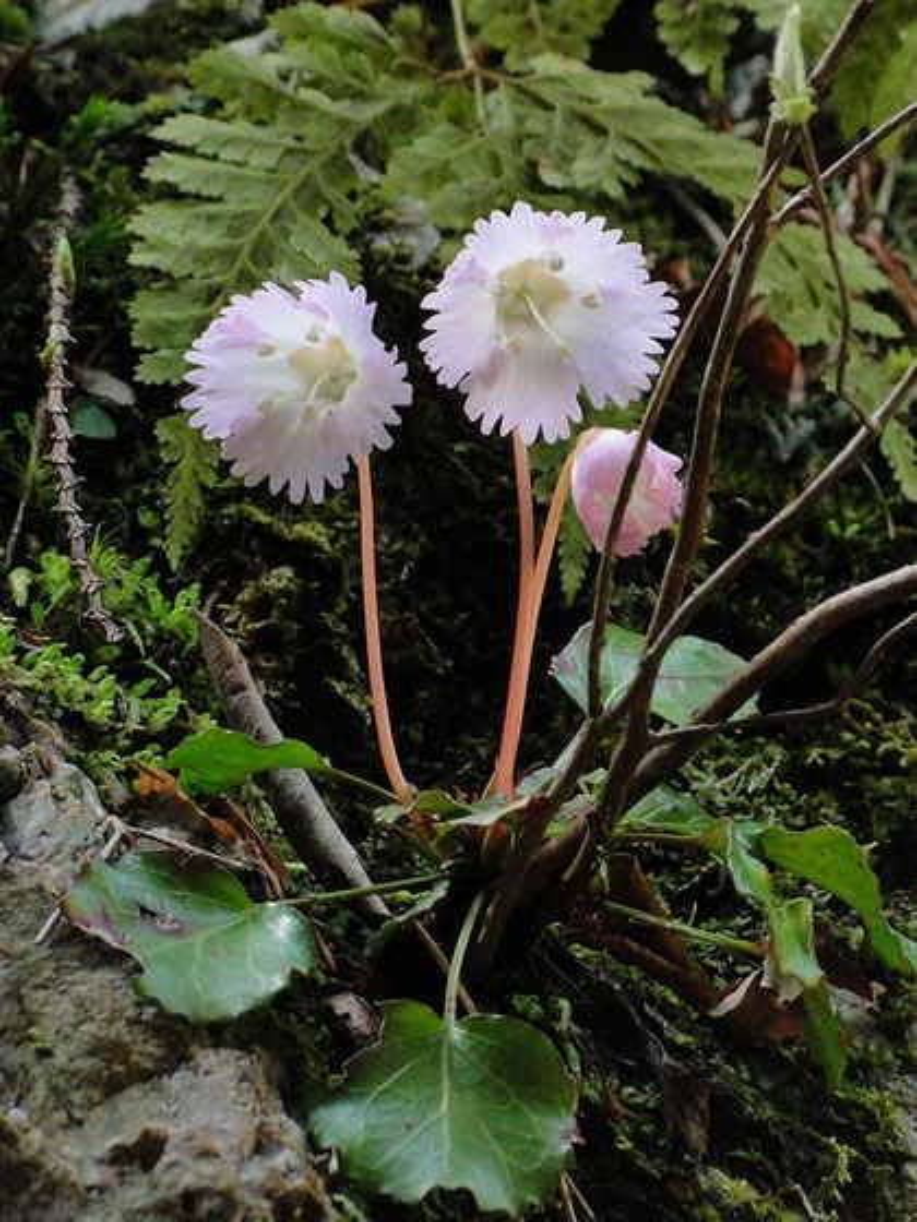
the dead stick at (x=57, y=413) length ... 68 millimetres
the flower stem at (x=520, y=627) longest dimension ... 47 millimetres
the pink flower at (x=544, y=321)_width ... 30 millimetres
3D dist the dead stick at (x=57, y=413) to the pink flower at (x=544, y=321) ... 87 millimetres
